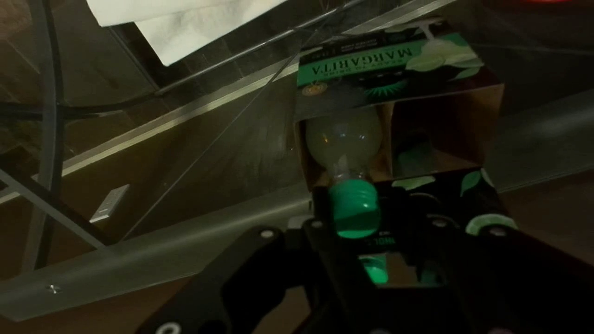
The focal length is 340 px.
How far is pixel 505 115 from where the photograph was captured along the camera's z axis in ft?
1.037

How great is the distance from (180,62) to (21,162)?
2.548 feet

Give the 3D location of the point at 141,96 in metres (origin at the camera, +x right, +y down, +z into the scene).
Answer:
(-0.500, -0.230, 1.080)

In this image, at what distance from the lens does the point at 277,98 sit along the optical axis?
34.48 inches

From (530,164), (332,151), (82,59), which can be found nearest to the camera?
(332,151)

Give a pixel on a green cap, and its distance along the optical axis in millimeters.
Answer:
[356,206], 153 millimeters

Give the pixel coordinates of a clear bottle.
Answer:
(344, 135)

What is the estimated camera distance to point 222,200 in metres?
0.627

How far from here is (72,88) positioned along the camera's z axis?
107.5cm

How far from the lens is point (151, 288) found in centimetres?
52.2

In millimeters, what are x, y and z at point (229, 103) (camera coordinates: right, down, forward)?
(-210, -196, 1020)

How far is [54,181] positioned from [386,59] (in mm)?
669

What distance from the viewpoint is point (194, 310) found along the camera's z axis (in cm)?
8.5

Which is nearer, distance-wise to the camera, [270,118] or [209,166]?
[209,166]

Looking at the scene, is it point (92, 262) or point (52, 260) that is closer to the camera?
point (92, 262)

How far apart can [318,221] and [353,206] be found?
2.9 centimetres

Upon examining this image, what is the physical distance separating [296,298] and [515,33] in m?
0.604

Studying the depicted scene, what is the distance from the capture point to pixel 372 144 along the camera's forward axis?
0.616ft

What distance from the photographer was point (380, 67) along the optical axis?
0.691ft
